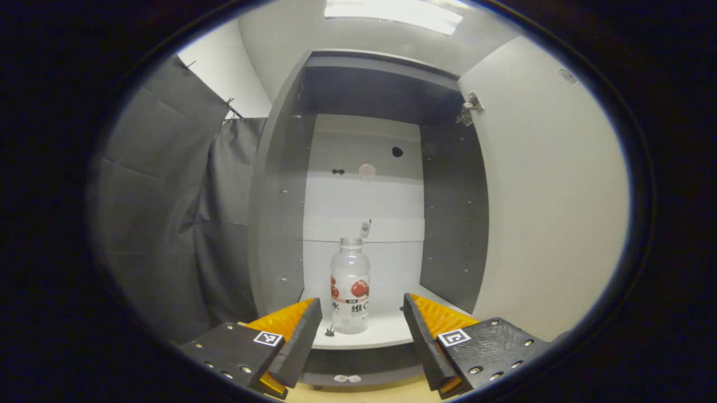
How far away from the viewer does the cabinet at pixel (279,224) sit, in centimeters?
Around 27.9 cm

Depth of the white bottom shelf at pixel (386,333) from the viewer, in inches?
Around 9.9 in

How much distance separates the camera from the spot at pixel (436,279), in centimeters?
Around 41.9 cm

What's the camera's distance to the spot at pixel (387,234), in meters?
Around 0.522 m

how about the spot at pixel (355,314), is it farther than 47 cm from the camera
Nope

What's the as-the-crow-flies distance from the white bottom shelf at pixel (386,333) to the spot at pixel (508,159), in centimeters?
Around 41.2 cm

